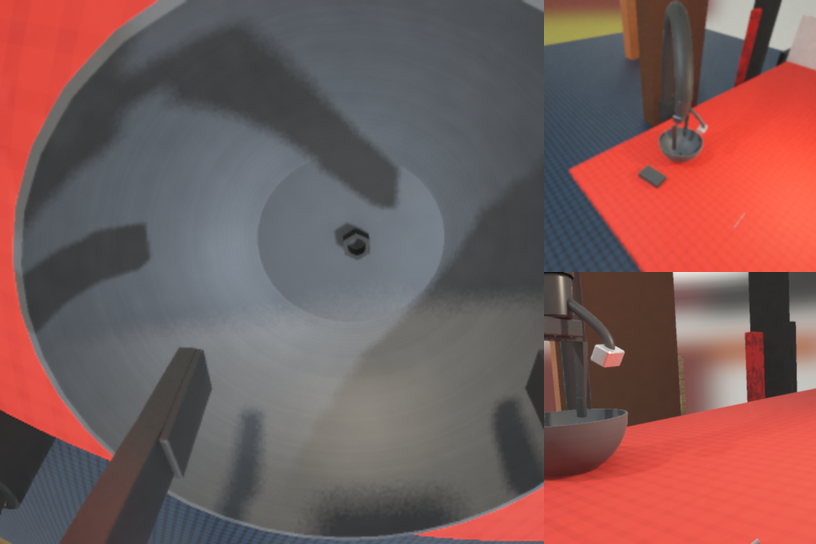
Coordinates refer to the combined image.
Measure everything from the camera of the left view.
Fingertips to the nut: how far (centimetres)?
about 6 centimeters
